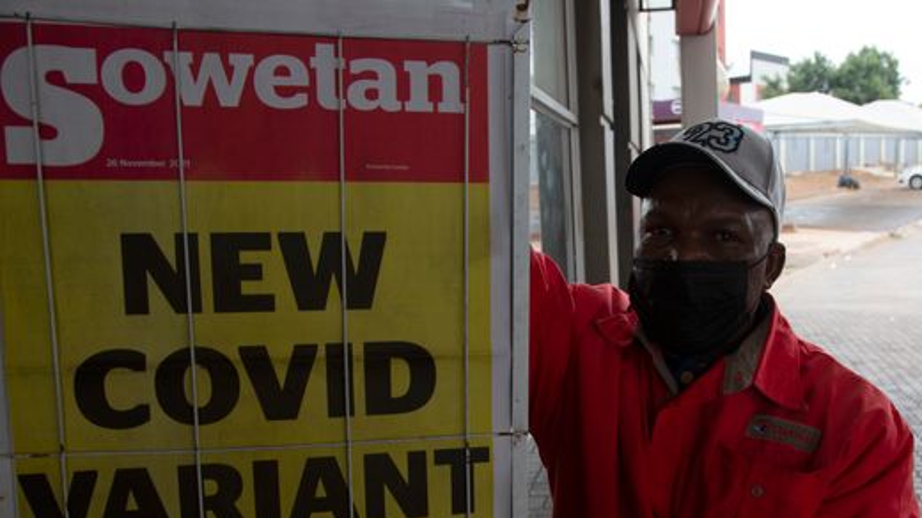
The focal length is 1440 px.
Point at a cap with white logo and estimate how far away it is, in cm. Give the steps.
Position in the image: (717, 155)
Edges: (637, 156), (782, 171)
Span in the image = √((782 − 637)² + (171 − 156)²) = 146 px
Actual span ≈ 17.7 cm
Depth = focal length × actual span ÷ span in the image = 1440 × 17.7 ÷ 146 = 174.6 cm
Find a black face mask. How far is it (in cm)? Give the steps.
Position in the image: (692, 304)
Edges: (628, 291), (750, 313)
Span in the image = √((750 − 628)² + (313 − 291)²) = 124 px
Actual span ≈ 15.3 cm
Depth = focal length × actual span ÷ span in the image = 1440 × 15.3 ÷ 124 = 177.7 cm
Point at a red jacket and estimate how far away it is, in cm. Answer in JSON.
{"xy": [715, 481], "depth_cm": 165.8}
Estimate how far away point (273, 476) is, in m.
1.344
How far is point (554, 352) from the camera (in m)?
1.769
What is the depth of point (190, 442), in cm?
132.5
